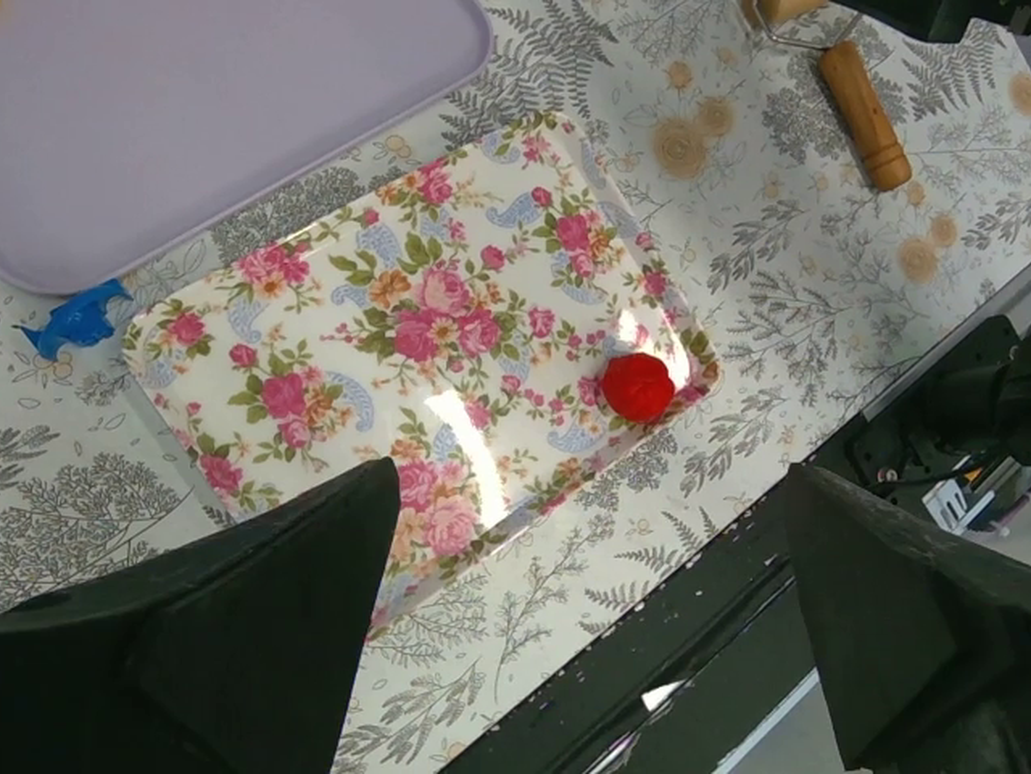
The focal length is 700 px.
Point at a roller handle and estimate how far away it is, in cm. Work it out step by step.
Pixel: (843, 65)
Edge pixels: (833, 47), (896, 187)
Size in pixels = √((896 - 833)² + (187 - 47)²) = 154 px
Actual size ≈ 11.5 cm
Depth = focal length · actual size / size in pixels = 700 · 11.5 / 154 = 52.3 cm
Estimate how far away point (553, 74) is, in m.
0.464
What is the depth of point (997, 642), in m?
0.070
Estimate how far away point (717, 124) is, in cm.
50.5
